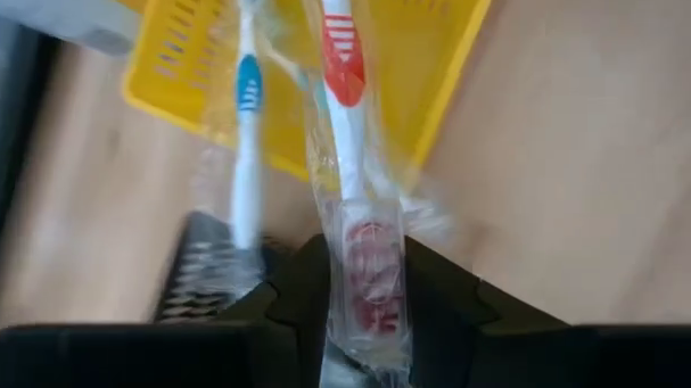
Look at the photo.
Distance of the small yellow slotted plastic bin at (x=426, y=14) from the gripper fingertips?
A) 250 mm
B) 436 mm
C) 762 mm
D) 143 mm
D
